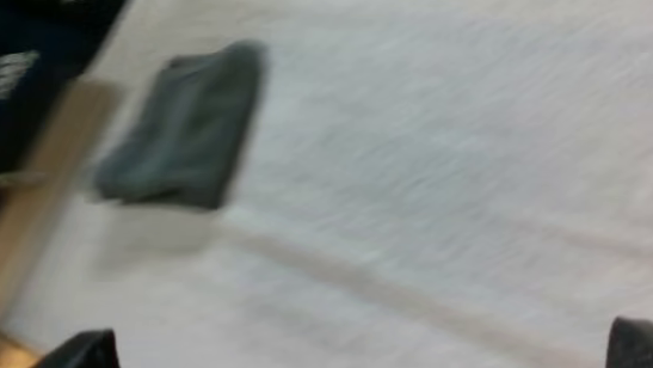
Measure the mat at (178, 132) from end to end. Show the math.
Actual size ≈ 15.3 cm
Edge pixels: (155, 206), (204, 54)
Apparent size = √((204 - 155)² + (206 - 54)²) = 160 px
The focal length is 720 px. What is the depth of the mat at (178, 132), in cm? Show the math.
Distance = focal length × actual size / apparent size = 720 × 15.3 / 160 = 68.8 cm
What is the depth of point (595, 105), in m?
0.460
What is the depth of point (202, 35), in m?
0.725
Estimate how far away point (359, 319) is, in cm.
50.2
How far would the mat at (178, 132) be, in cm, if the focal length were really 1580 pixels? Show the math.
Distance = focal length × actual size / apparent size = 1580 × 15.3 / 160 = 151.1 cm
